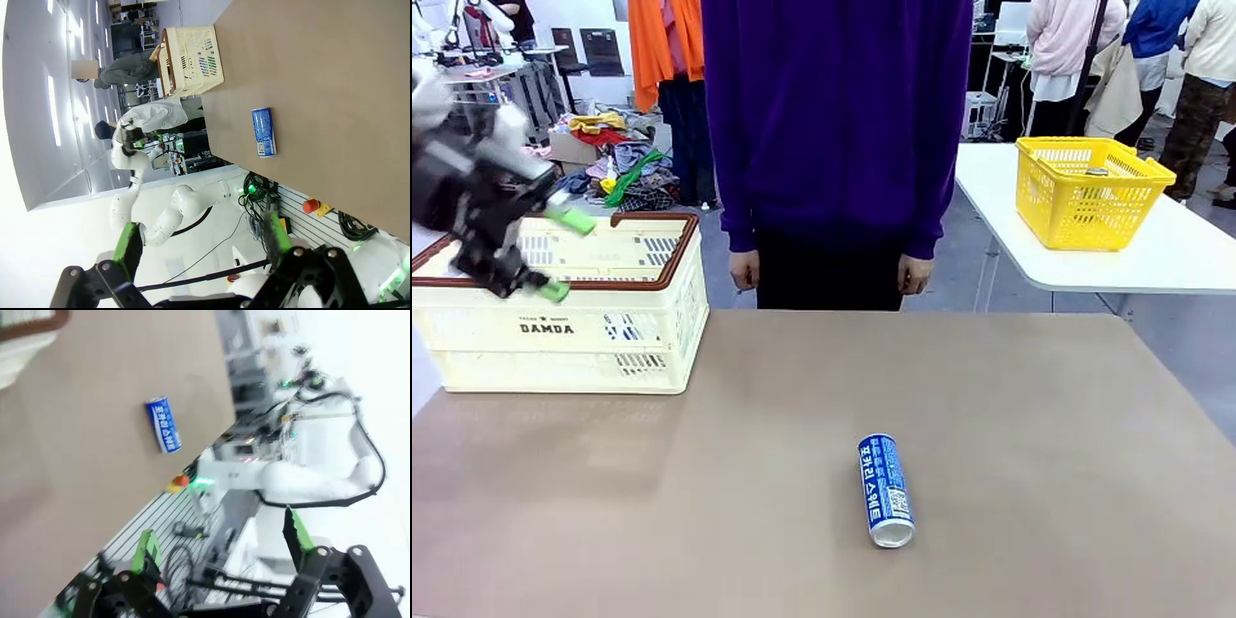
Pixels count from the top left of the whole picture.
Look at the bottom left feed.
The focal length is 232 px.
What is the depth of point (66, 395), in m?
0.34
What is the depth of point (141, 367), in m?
0.50
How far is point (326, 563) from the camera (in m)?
0.09
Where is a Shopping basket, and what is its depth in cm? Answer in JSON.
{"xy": [22, 348], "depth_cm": 14.6}
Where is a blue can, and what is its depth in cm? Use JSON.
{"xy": [164, 425], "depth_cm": 52.6}
